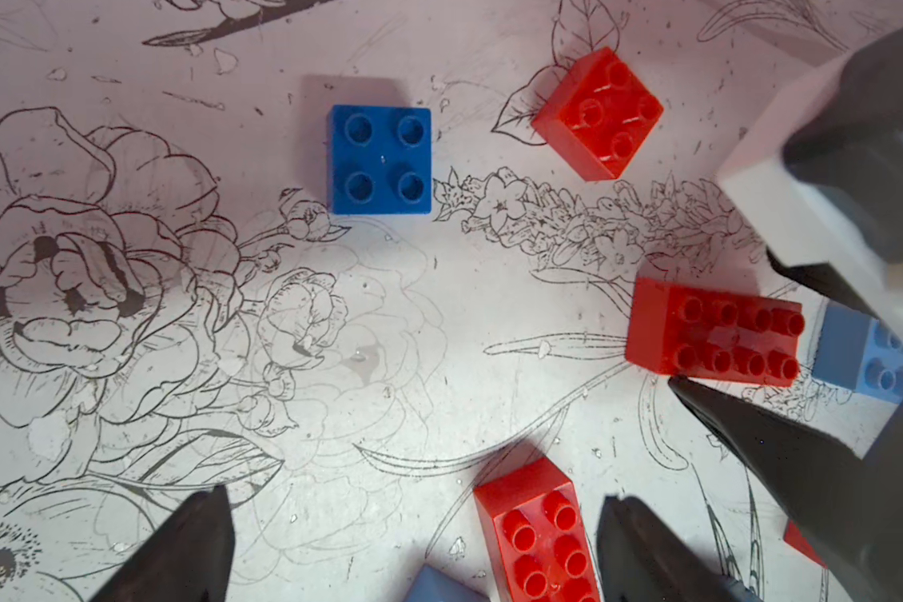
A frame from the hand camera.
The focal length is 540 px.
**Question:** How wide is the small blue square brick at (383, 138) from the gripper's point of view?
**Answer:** 3.2cm

